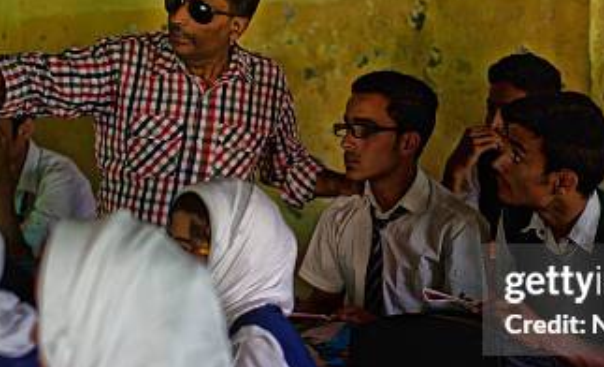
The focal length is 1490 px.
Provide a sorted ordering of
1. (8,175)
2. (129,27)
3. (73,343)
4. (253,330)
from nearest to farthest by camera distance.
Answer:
(73,343) < (253,330) < (8,175) < (129,27)

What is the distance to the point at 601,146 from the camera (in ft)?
12.0

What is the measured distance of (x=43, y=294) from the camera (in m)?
2.20

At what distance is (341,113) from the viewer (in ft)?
18.5

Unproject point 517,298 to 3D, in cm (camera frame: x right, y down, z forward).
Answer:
(53, 28, 367)

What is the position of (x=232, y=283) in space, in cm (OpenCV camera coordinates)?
(-14, 20, 300)

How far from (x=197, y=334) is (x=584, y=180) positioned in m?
1.70

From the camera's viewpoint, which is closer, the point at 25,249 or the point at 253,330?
the point at 253,330

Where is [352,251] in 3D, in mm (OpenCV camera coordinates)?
(145, 197, 4299)

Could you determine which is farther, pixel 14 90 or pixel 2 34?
pixel 2 34

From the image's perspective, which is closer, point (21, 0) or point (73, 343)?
point (73, 343)

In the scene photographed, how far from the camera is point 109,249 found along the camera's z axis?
86.3 inches

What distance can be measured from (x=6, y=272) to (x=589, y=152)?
1.46m

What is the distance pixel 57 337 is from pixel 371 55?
348 centimetres

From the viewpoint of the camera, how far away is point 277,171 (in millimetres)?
4659

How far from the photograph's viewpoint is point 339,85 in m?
5.64

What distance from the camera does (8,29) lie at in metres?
6.35

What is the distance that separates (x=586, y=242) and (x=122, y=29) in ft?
9.69

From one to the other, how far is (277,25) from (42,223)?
127 cm

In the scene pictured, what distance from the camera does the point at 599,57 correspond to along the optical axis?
4.91 m

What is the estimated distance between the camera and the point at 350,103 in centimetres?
429

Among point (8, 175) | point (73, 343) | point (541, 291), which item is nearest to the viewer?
point (73, 343)

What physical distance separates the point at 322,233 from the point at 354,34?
138cm
